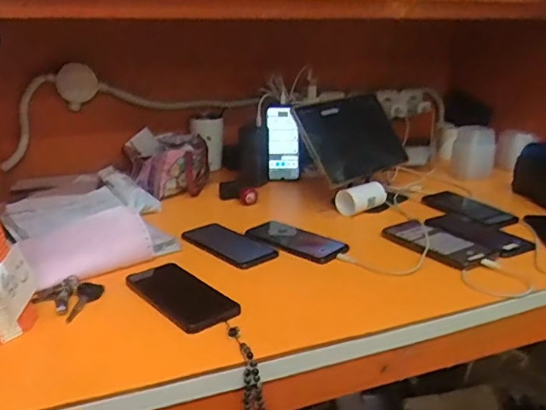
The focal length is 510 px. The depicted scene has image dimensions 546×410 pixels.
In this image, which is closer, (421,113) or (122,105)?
(122,105)

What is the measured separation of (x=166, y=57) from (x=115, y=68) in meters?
0.136

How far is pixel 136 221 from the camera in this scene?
2.472 feet

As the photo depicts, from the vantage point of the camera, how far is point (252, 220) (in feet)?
3.201

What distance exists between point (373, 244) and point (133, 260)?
1.284ft

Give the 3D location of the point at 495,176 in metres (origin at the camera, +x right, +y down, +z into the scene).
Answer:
(0.520, -0.068, 1.215)

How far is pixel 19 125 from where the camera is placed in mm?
1104

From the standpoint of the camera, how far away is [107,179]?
999 mm

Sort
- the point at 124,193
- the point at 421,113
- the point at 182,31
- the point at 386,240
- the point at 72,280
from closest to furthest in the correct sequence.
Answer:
1. the point at 72,280
2. the point at 386,240
3. the point at 124,193
4. the point at 182,31
5. the point at 421,113

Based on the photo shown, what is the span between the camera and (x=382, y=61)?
1.402 m

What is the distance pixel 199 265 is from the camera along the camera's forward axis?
2.468 ft

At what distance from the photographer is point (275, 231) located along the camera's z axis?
0.883 meters

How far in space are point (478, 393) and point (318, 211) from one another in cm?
58.4

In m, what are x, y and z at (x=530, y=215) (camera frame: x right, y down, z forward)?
(0.466, 0.019, 0.944)

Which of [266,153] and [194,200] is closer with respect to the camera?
[194,200]

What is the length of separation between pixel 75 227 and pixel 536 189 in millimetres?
816

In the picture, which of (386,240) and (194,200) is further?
(194,200)

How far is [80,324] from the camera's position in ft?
1.983

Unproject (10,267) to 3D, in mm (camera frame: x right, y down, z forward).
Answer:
(-296, 70, 566)

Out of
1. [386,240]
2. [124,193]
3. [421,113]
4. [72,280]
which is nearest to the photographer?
[72,280]

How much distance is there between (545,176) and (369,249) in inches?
15.14

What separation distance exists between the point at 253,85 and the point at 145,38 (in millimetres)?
270

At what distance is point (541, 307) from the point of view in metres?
0.686
